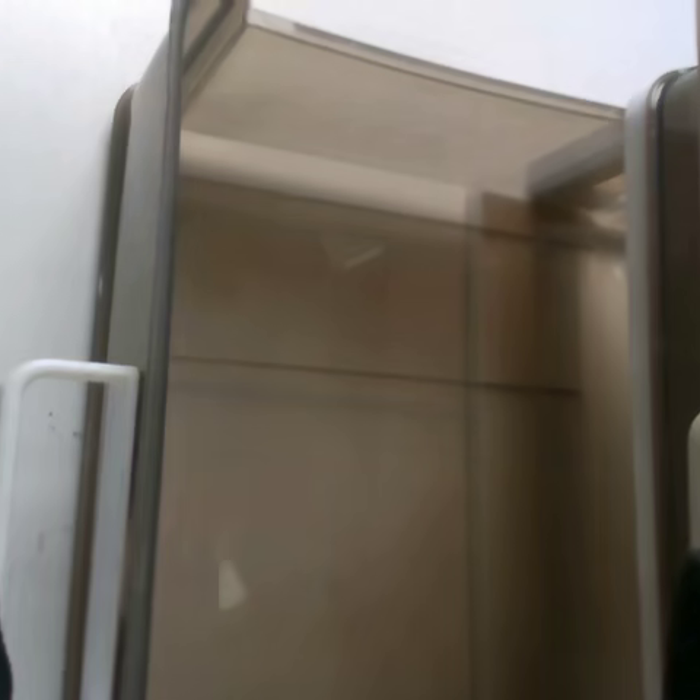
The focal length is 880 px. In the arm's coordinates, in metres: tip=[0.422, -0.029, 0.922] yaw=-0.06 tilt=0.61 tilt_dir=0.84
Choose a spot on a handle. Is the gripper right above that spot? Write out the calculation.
Handle: at (44, 480)
Going straight down, the gripper lands at: (140, 506)
Gap right in the image ≈ -0.015 m
Gap up in the image ≈ 0.003 m
Image right, in the arm's axes = (cos(yaw), sin(yaw)) = (cos(-0.06), sin(-0.06)) = (0.998, -0.060)
Image up, in the arm's axes = (-sin(yaw), cos(yaw)) = (0.060, 0.998)
Move = gap right × image right + gap up × image up = -0.015 × (0.998, -0.060) + 0.003 × (0.060, 0.998) = (-0.015, 0.004) m
Goal = tip + move = (0.422, -0.029) + (-0.015, 0.004) = (0.407, -0.025) m
Distance to move = √((-0.015)² + 0.004²) = 0.016 m
Lined up (within 0.02 m)? 0.016 < 0.02, so yes
